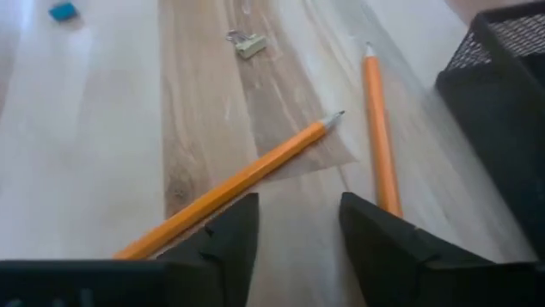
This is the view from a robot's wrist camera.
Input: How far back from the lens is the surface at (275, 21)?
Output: 0.161 m
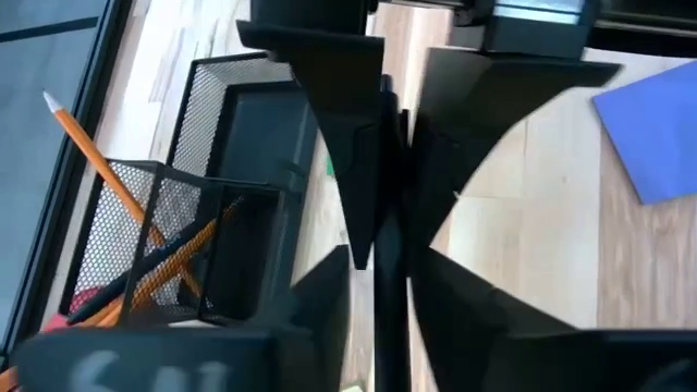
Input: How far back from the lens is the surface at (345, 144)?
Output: 0.091 m
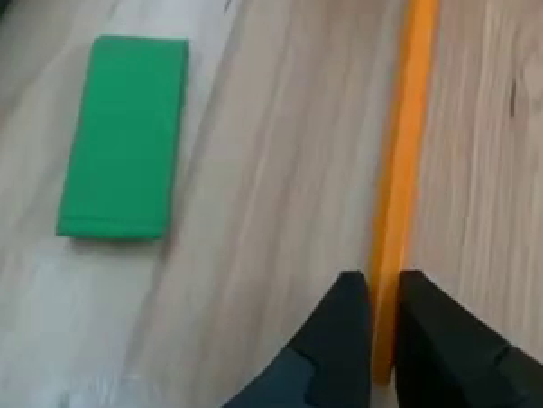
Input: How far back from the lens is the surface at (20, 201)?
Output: 0.110 m
